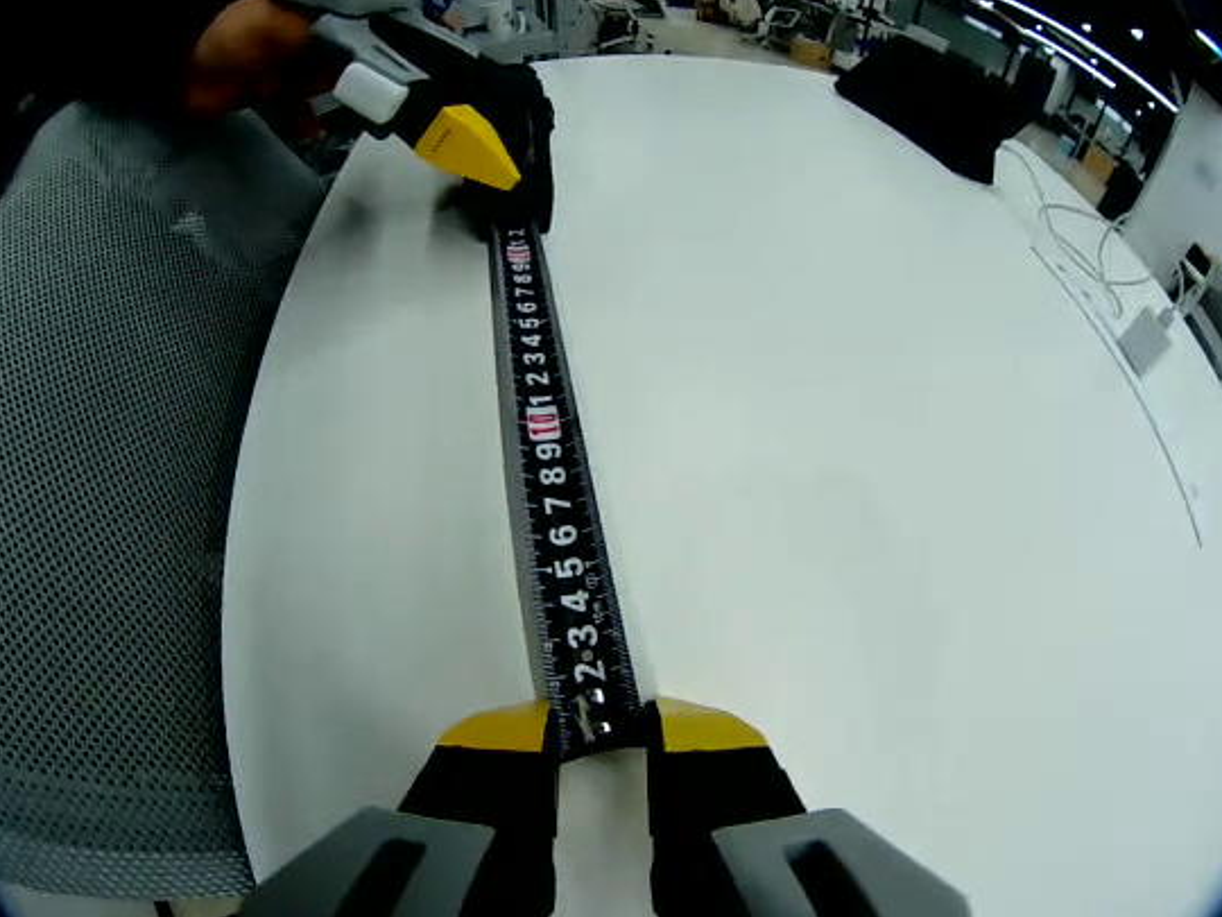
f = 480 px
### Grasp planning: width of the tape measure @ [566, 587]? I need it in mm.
Around 26 mm, I'd say.

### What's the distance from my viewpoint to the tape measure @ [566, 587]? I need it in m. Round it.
Maybe 0.13 m.

